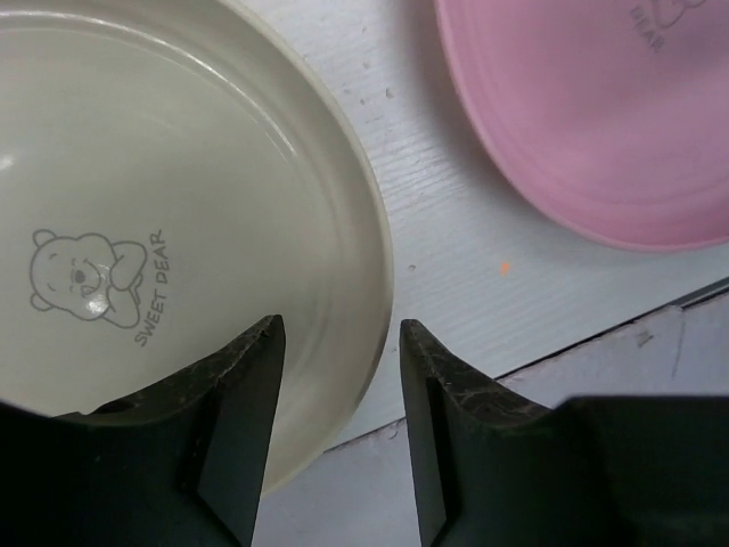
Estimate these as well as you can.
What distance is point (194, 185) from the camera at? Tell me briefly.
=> Approximately 153 mm.
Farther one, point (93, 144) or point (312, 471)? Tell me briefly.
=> Probably point (312, 471).
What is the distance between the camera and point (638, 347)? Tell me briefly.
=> I'd say 216 mm.
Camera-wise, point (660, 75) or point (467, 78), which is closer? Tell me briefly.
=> Going with point (467, 78).
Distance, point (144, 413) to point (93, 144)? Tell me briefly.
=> About 109 mm, straight-line.
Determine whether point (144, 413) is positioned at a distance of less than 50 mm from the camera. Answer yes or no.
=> no
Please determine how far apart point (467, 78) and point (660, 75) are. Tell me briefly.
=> About 85 mm, straight-line.
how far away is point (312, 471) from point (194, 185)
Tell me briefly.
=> Approximately 140 mm.
